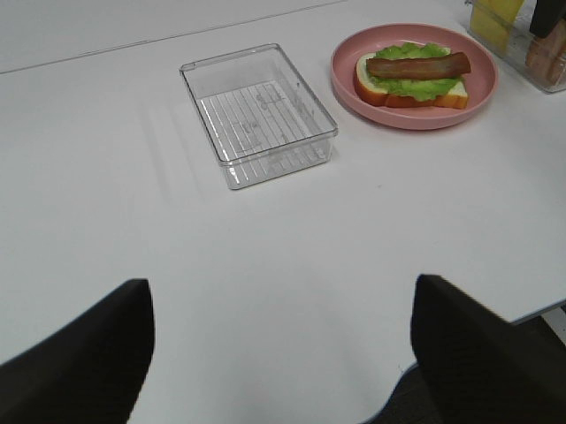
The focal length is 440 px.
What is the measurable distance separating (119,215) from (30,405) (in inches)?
16.31

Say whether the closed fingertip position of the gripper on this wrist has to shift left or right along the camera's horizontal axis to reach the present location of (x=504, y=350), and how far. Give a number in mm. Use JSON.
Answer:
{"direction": "right", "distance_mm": 41}

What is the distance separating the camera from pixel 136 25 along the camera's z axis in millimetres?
710

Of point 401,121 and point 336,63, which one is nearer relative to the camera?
point 401,121

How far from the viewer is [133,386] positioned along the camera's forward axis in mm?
105

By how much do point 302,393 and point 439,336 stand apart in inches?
10.37

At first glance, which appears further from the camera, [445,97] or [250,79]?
[250,79]

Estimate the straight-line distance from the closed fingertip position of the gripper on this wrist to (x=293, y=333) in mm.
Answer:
263

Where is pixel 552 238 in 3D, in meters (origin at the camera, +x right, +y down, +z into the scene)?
(0.261, 0.044, 0.425)

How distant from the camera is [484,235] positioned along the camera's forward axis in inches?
16.87

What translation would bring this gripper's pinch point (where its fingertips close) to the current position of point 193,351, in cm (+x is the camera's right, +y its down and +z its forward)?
(-7.2, 9.9, 24.0)

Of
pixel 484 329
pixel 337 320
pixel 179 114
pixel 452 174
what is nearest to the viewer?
pixel 484 329

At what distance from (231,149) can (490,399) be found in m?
0.455

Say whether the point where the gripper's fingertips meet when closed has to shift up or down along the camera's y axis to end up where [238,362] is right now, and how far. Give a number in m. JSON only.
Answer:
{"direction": "down", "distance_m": 0.106}

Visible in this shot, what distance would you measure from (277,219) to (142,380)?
13.30 inches

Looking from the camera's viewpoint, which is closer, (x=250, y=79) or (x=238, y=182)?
(x=238, y=182)

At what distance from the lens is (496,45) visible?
62.4 cm

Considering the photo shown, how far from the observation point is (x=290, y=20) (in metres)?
0.709

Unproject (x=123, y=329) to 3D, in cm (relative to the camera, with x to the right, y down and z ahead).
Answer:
(-3.6, 3.1, 9.9)

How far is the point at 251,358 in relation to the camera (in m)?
0.356

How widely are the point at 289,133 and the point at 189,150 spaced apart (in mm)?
122

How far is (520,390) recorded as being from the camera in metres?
0.072

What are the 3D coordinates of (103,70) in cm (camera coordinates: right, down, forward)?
(-25.4, -17.6, 63.1)

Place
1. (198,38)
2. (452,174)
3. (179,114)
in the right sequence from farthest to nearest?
(198,38) > (179,114) > (452,174)

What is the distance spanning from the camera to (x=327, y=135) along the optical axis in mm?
461

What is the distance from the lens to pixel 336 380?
0.343m

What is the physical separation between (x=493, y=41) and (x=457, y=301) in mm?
636
